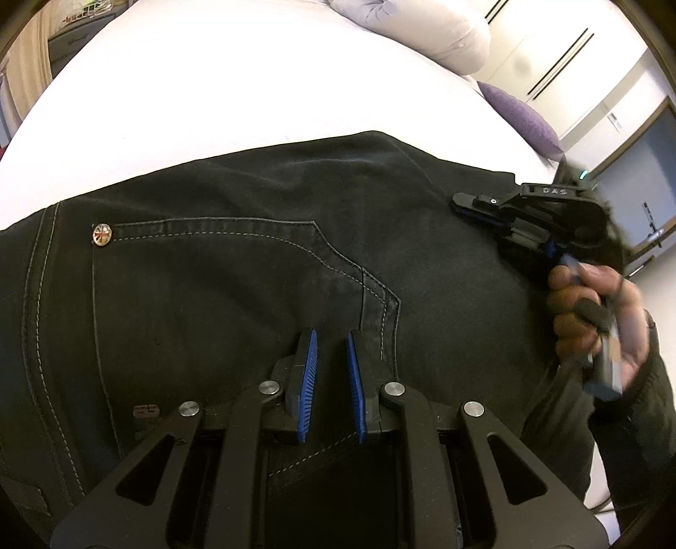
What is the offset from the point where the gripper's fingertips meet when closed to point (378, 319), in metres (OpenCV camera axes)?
(0.025, -0.012, 0.004)

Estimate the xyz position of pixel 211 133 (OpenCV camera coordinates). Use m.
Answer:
(-0.084, -0.100, 0.147)

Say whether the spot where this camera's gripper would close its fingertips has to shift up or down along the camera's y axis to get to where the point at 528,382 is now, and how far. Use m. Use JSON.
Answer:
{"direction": "down", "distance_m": 0.050}

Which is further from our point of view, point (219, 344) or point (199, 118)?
point (199, 118)

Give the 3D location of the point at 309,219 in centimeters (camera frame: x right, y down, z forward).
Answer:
(-1.2, -3.2, 14.1)

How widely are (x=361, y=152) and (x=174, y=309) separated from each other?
16.2cm

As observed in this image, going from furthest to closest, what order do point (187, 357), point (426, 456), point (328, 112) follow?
1. point (328, 112)
2. point (187, 357)
3. point (426, 456)

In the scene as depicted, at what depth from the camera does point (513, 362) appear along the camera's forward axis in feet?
0.503

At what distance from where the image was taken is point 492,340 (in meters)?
0.154

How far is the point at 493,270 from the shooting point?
0.180m

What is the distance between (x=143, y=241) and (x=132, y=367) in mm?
59

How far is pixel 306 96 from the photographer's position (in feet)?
0.681

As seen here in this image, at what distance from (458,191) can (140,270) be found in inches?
9.42

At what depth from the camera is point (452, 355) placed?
140 millimetres

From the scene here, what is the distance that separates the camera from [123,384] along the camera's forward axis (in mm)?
75

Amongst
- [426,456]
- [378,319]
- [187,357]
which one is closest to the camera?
[426,456]

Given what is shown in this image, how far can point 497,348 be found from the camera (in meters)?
0.153

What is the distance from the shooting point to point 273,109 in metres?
0.181

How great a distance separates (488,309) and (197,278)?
18.5 centimetres

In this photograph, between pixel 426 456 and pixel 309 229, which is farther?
pixel 309 229

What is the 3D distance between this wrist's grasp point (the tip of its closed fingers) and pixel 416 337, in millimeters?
48

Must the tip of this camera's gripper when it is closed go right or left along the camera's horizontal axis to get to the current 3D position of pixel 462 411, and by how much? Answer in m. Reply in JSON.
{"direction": "right", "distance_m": 0.040}

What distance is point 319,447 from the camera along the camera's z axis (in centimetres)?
9.8

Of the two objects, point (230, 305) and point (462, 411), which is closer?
point (462, 411)

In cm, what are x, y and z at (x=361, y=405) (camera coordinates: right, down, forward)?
(0.9, 3.9, 7.2)

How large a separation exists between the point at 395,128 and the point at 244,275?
0.745 ft

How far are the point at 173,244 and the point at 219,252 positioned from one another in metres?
0.024
